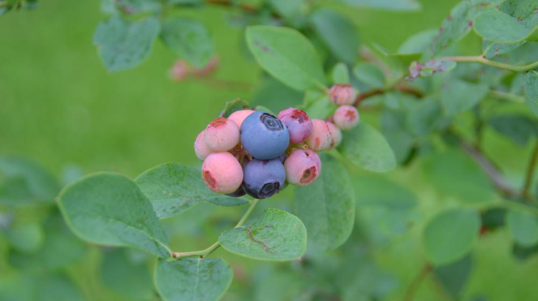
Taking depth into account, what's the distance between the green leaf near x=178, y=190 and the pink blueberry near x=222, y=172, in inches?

1.1 inches

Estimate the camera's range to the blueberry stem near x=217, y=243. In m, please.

0.234 metres

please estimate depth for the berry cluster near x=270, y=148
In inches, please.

9.0 inches

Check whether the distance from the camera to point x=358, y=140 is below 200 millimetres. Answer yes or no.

no

